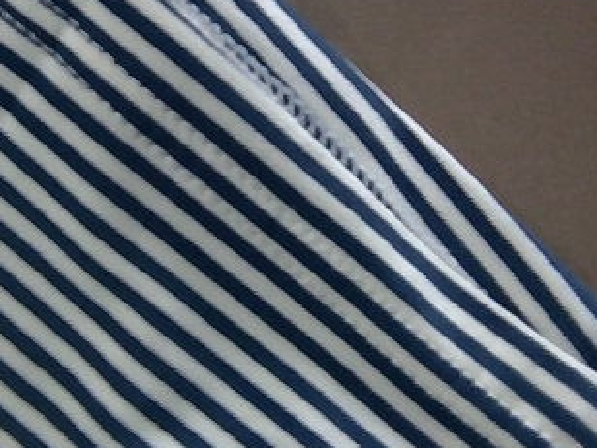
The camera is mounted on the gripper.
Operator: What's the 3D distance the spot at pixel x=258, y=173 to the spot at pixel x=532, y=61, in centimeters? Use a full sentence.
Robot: The distance of the spot at pixel x=258, y=173 from the spot at pixel x=532, y=61 is about 5.4 centimeters.
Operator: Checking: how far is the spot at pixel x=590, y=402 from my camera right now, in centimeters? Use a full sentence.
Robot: The camera is separated from the spot at pixel x=590, y=402 by 16.1 centimeters.
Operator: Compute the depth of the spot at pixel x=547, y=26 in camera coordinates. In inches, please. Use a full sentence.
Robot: The depth of the spot at pixel x=547, y=26 is 6.5 inches.
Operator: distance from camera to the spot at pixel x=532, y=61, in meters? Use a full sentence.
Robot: In this image, the depth of the spot at pixel x=532, y=61 is roughly 0.166 meters.
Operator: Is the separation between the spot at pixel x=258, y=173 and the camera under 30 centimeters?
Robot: yes
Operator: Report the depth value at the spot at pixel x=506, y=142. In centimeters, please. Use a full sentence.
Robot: The distance from the camera to the spot at pixel x=506, y=142 is 16.6 centimeters.
